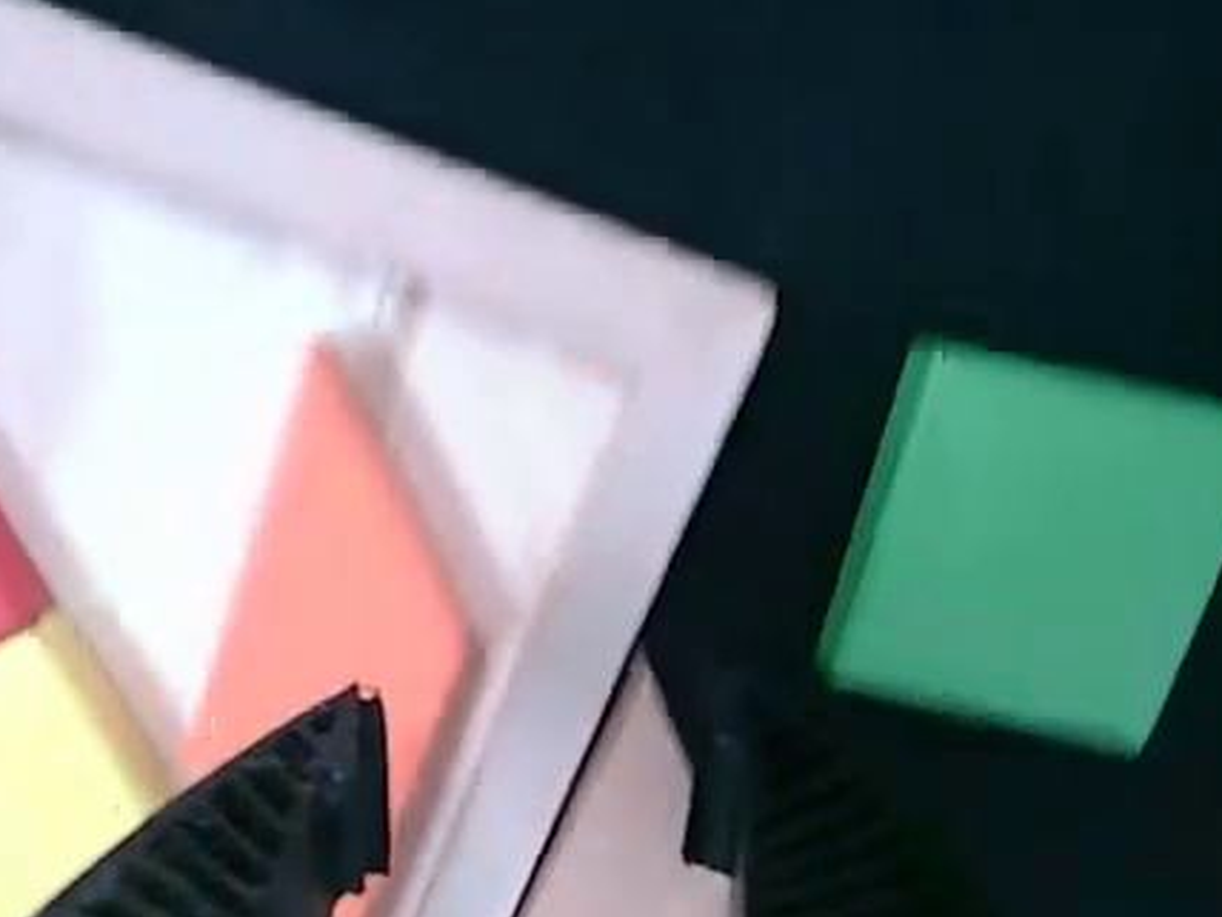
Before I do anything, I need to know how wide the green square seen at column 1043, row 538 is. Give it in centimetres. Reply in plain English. Width-wise, the green square seen at column 1043, row 538 comes in at 3.7 cm.
